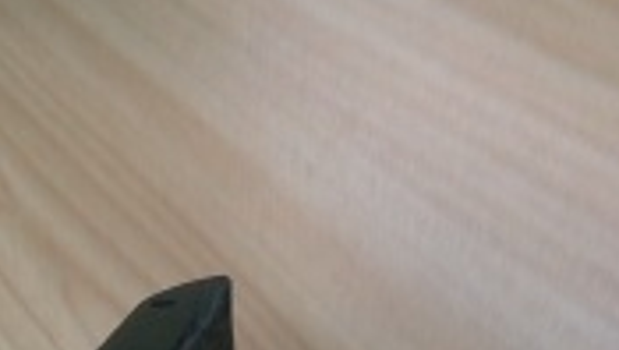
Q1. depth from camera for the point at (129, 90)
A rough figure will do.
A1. About 0.17 metres.

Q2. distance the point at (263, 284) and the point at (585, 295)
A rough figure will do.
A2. About 0.06 metres.

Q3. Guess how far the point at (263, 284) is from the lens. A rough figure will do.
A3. About 0.14 metres.

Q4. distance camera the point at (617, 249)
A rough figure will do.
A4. About 0.13 metres.

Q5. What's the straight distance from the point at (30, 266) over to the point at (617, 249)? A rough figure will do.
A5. About 0.11 metres.

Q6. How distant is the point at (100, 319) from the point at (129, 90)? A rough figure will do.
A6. About 0.05 metres.

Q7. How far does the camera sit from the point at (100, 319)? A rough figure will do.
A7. About 0.14 metres.

